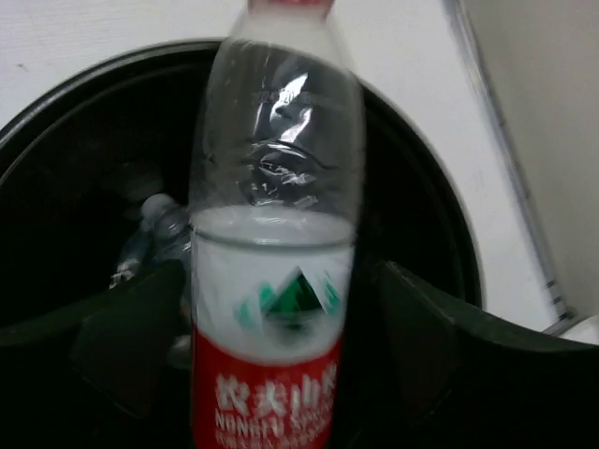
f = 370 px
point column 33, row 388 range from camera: 6.6 centimetres
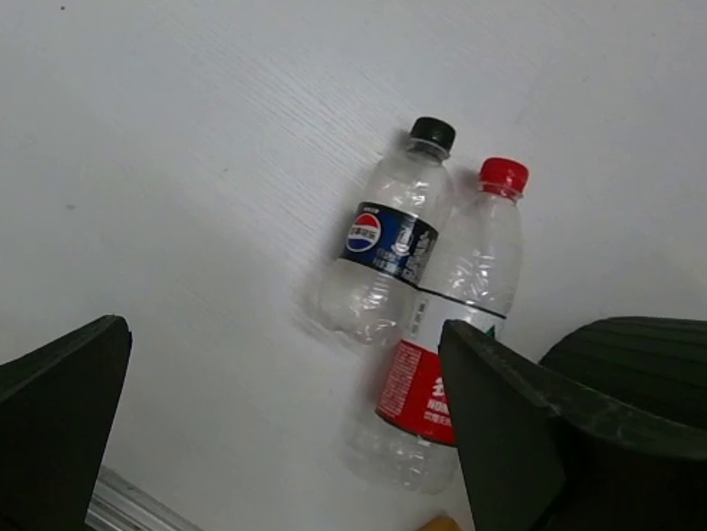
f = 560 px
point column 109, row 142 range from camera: 37.1 centimetres
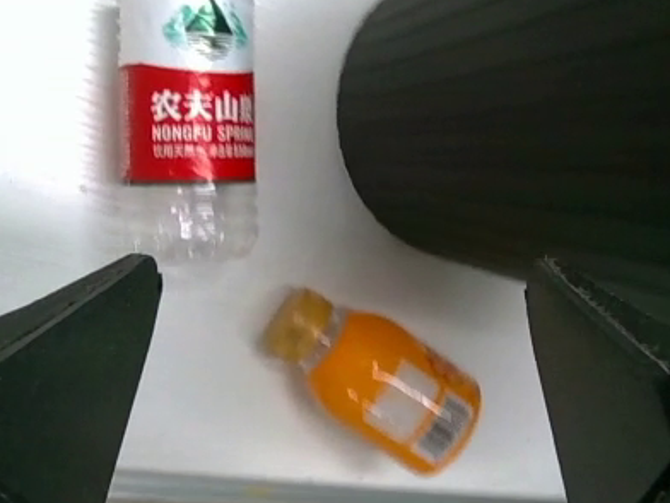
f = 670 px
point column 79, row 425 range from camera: 11.6 centimetres
